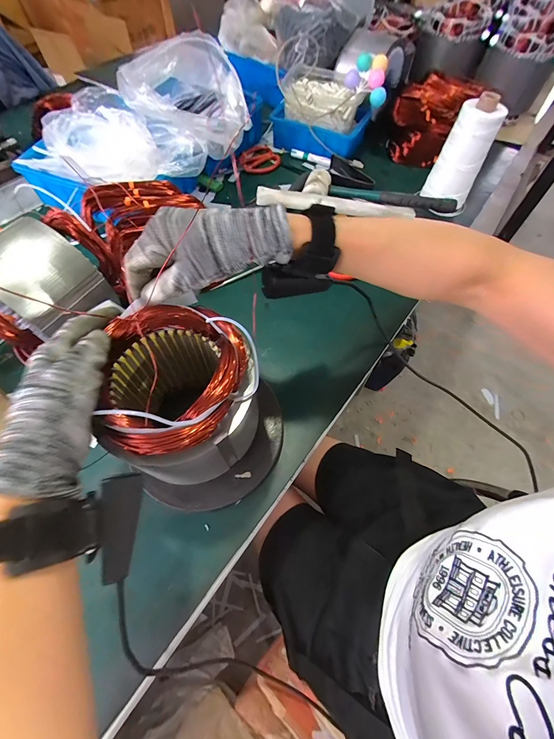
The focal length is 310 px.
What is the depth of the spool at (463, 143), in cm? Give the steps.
Edge pixels: (493, 92), (441, 198)
Real size ≈ 21.8 cm
Apparent size = √((493 - 441)² + (198 - 92)²) = 118 px
Depth = focal length · real size / apparent size = 310 · 21.8 / 118 = 57.3 cm
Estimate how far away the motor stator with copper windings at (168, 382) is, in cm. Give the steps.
Edge pixels: (175, 305), (175, 485)
Real size ≈ 18.4 cm
Apparent size = 485 - 305 = 180 px
Depth = focal length · real size / apparent size = 310 · 18.4 / 180 = 31.7 cm
